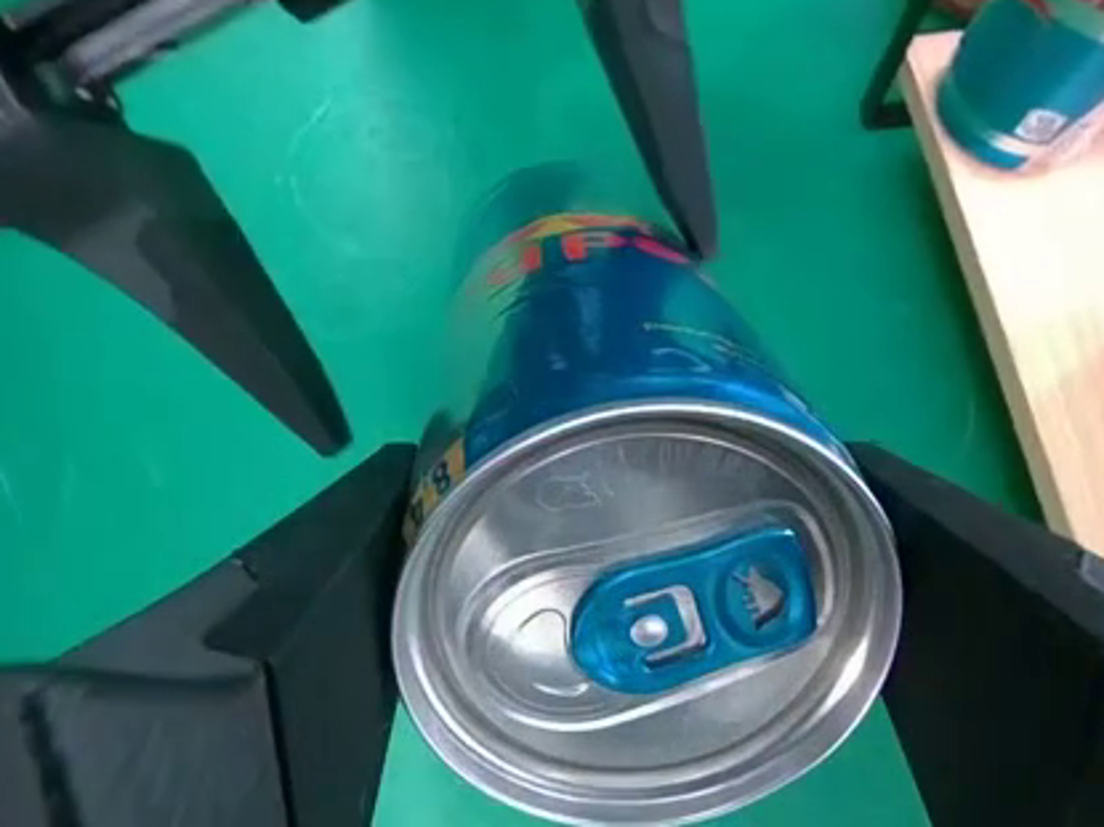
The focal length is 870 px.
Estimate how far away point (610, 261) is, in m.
0.12
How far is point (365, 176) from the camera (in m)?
0.34
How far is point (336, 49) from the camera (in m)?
0.37
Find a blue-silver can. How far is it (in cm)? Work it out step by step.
Pixel: (653, 591)
Opposite edges: (430, 463), (897, 565)
Size in pixels = √((897 − 430)² + (565 − 463)²) = 478 px
Actual size ≈ 4.9 cm
Distance from the camera = focal length × actual size / size in pixels = 870 × 4.9 / 478 = 8.9 cm
